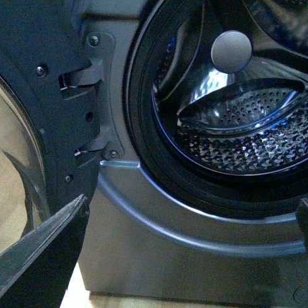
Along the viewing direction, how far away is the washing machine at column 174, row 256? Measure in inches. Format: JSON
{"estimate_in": 17.9}
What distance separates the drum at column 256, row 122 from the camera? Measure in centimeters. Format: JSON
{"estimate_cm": 73.3}
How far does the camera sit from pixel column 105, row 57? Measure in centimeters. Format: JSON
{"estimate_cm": 28.3}
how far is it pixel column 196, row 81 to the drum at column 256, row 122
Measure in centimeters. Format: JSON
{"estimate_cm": 21.5}
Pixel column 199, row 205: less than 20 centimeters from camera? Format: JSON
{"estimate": false}
